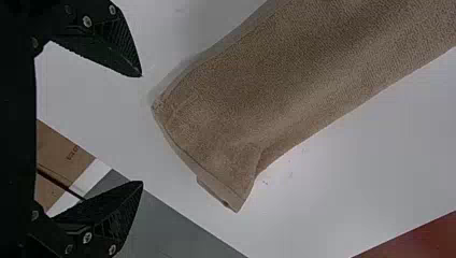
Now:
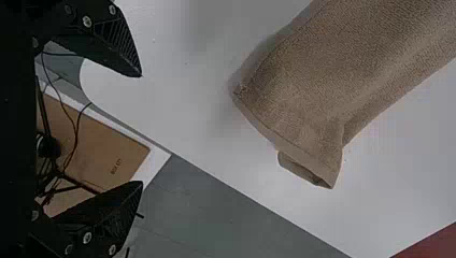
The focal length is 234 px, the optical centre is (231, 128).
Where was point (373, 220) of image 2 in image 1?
[294, 242]
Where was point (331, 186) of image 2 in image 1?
[236, 210]
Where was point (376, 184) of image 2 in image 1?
[297, 209]
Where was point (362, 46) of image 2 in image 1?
[276, 81]
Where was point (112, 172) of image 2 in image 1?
[68, 158]
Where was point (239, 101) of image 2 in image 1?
[155, 116]
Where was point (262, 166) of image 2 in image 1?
[184, 179]
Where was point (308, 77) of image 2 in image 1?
[221, 103]
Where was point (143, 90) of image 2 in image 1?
[59, 90]
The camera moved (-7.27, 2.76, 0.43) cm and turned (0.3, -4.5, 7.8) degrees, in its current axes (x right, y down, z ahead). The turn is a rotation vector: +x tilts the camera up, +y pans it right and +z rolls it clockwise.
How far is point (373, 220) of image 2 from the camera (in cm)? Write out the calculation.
Match in image 1: (294, 242)
Lens distortion: small
With the camera's turn undone = (294, 242) rotated by (-0.3, 4.5, -7.8) degrees = (330, 236)
Shift in x = 330 - 373 = -43 px
Pixels from centre = 330 - 231 = 99 px
Depth = (focal length * move right - pixels from centre * move ahead) / shift = (234 * (-7.27) - 99 * 0.43) / (-43) = (-1701.18 - 42.57) / (-43) = -1743.75 / (-43) = 40.6 cm
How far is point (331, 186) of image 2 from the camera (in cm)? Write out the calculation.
Match in image 1: (236, 210)
Lens distortion: small
With the camera's turn undone = (236, 210) rotated by (-0.3, 4.5, -7.8) degrees = (266, 209)
Shift in x = 266 - 331 = -65 px
Pixels from centre = 266 - 231 = 35 px
Depth = (focal length * move right - pixels from centre * move ahead) / shift = (234 * (-7.27) - 35 * 0.43) / (-65) = (-1701.18 - 15.05) / (-65) = -1716.23 / (-65) = 26.4 cm
